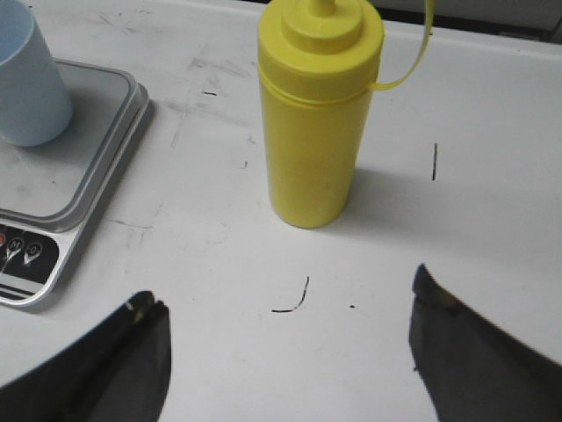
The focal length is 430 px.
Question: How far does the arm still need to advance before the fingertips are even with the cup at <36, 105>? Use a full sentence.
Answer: The cup at <36, 105> lies ahead of the gripper tips, along the gripper axis, by 20.1 cm.

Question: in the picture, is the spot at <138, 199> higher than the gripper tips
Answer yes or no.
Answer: Yes.

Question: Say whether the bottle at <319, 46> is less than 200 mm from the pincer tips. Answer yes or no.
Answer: Yes

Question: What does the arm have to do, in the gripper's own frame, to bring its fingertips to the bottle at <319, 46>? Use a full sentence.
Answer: The hand-frame displacement from the fingertips to the bottle at <319, 46> is 1.4 cm to the right, 6.7 cm up and 10.8 cm forward.

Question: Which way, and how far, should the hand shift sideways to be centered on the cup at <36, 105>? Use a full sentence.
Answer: The off-center distance of the cup at <36, 105> from the gripper centerline is 16.9 cm to the left.

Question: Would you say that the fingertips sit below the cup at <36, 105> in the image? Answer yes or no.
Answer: Yes.

